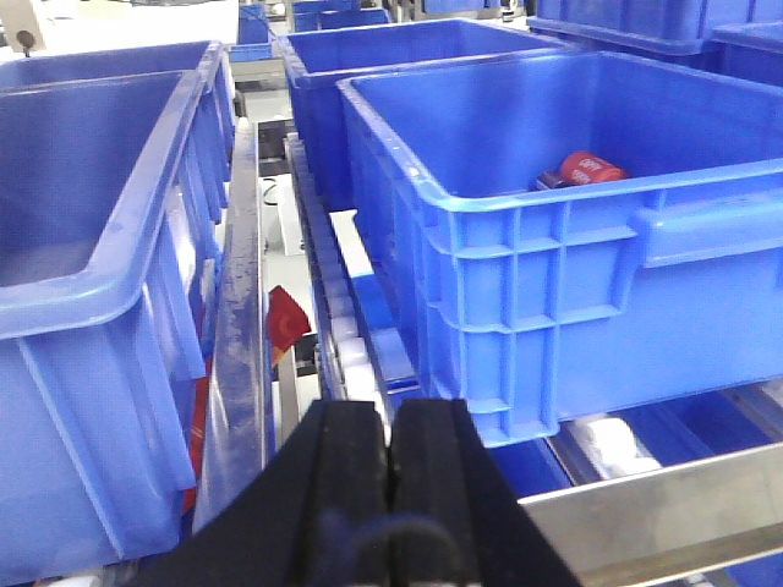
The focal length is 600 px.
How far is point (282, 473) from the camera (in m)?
0.09
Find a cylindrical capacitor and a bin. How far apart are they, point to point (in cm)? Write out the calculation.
Cylindrical capacitor: pixel (582, 168), depth ≈ 68.1 cm
Bin: pixel (571, 302), depth ≈ 34.4 cm
Offset across the image ≈ 17.8 cm
Depth offset = 68.1 - 34.4 = 33.7 cm
Total distance = √(offset across the image² + depth offset²) = √(17.8² + 33.7²) = 38.1 cm
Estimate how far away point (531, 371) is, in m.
0.36
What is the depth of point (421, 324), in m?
0.41
